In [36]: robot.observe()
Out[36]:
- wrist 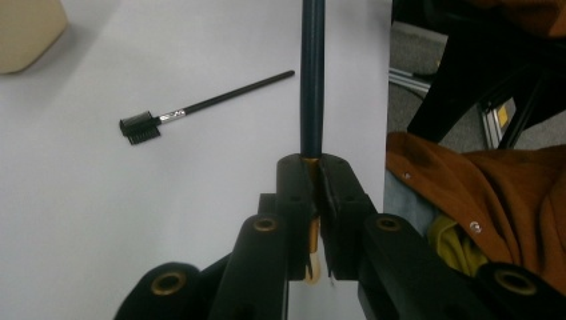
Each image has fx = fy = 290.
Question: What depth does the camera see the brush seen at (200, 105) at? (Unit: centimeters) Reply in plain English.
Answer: From the viewpoint of this photo, the brush seen at (200, 105) is 24.7cm away.

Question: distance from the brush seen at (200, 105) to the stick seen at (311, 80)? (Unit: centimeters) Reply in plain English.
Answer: The direct distance between the brush seen at (200, 105) and the stick seen at (311, 80) works out to 16.8cm.

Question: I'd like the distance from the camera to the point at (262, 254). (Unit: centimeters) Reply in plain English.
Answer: The point at (262, 254) appears at a camera distance of 6.1cm.

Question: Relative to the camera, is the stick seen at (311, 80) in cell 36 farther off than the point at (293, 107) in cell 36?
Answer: no

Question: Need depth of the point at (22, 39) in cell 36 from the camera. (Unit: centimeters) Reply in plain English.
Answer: The photo places the point at (22, 39) in cell 36 at a depth of 21.6cm.

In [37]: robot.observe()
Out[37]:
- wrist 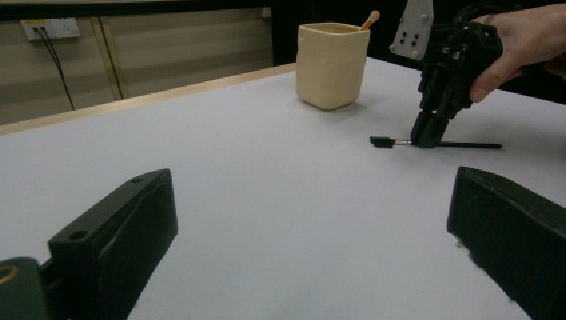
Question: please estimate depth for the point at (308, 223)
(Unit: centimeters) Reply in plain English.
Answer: In camera coordinates, the point at (308, 223) has a depth of 24.2cm.

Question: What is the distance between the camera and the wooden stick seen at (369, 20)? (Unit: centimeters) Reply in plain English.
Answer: Looking through the camera, the wooden stick seen at (369, 20) is about 39.6cm away.

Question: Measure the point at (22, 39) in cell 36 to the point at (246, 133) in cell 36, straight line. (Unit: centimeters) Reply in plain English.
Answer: The vector from the point at (22, 39) in cell 36 to the point at (246, 133) in cell 36 has a length of 18.1cm.

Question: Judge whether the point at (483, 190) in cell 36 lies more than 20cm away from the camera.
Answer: yes

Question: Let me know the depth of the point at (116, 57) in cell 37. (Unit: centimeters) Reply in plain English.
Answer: The camera is separated from the point at (116, 57) in cell 37 by 132.6cm.

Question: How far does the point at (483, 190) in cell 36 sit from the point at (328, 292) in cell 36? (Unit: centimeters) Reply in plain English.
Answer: Going straight from the point at (328, 292) in cell 36 to the point at (483, 190) in cell 36 covers 22.2cm.

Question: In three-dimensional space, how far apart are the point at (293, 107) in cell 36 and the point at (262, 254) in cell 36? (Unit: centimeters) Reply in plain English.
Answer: The direct distance between the point at (293, 107) in cell 36 and the point at (262, 254) in cell 36 works out to 22.2cm.

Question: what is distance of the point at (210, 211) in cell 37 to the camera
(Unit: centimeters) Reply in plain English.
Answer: The point at (210, 211) in cell 37 appears at a camera distance of 25.0cm.

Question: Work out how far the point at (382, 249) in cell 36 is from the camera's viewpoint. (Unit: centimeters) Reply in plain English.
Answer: Measured from the camera, the point at (382, 249) in cell 36 is 6.2cm away.

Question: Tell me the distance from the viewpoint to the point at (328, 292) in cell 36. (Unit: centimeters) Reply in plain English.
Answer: The z-distance from the camera to the point at (328, 292) in cell 36 is 20.1cm.

